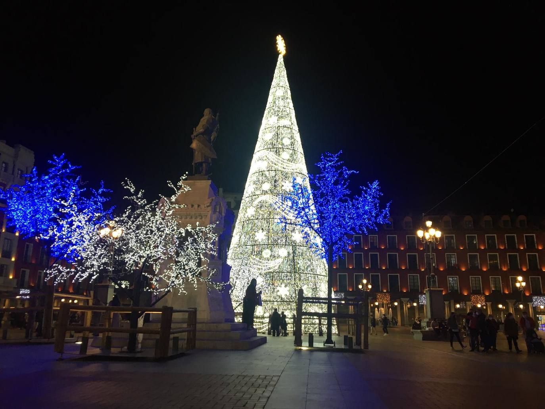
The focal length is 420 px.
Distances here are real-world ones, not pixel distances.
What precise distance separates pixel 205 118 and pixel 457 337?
13801 millimetres

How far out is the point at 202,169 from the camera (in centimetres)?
1706

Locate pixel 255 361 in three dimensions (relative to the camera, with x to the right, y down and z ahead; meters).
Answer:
(-0.43, 3.88, 10.26)

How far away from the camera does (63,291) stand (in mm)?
45375

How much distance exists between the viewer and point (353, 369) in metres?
9.45

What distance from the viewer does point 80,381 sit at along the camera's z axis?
7.03 m

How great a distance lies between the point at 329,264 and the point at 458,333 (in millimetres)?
6513

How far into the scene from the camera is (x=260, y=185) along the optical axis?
83.9 ft

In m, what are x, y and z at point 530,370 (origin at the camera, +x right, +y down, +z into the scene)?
(6.85, 4.39, 11.01)

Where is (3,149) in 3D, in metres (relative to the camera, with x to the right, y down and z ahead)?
(-25.94, -5.32, 40.09)

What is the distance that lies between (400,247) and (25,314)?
49296 millimetres

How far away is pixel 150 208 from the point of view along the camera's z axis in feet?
60.5

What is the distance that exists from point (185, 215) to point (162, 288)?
2.88m

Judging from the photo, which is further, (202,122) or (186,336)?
(202,122)

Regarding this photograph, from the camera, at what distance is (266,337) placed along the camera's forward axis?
18.5 metres

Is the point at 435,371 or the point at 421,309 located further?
the point at 421,309

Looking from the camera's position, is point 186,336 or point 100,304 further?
point 100,304

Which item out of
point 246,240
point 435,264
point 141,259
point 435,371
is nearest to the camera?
point 435,371

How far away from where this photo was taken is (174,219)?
1584cm

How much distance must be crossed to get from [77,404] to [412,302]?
192 feet

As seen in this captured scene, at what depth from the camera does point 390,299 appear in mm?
58562

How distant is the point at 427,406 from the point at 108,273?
10249 mm

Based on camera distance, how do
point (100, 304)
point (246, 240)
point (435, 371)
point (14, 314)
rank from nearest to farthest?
point (435, 371), point (100, 304), point (246, 240), point (14, 314)
